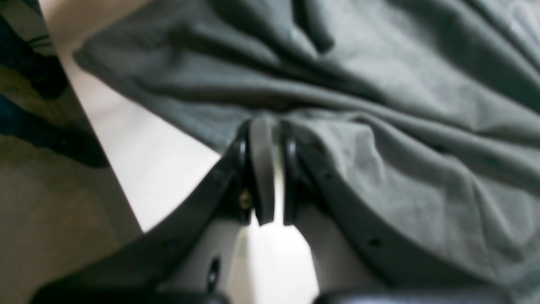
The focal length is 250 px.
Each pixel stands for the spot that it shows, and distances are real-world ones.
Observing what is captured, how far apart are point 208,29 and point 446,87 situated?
0.160 meters

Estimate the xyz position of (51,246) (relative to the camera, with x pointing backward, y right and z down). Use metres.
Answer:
(-0.909, -0.803, 0.347)

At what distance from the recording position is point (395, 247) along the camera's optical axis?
0.182 feet

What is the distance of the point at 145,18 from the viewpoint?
173mm

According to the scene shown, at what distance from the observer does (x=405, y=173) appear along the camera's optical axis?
144 mm

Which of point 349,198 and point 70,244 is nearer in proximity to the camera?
point 349,198

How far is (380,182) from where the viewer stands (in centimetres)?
14.4

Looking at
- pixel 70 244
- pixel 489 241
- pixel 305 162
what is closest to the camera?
pixel 305 162

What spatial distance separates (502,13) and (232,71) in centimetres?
18.1

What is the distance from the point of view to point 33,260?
90.1cm

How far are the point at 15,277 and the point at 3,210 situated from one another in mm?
257

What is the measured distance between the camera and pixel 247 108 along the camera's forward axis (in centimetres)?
16.3

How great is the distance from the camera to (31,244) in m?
0.913

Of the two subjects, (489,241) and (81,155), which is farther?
(81,155)

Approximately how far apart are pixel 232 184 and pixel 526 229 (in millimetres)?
177

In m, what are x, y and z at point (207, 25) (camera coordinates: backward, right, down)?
(-0.171, -0.042, -0.086)

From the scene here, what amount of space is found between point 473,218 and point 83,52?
26.8cm

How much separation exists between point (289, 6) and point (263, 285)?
0.181 m

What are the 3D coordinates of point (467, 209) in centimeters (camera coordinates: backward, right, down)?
(-13.9, 11.3, 3.3)

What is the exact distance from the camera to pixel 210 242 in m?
0.066

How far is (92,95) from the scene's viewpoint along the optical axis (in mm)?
168

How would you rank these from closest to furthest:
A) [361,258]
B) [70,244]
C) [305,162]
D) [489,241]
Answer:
1. [361,258]
2. [305,162]
3. [489,241]
4. [70,244]

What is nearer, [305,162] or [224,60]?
[305,162]
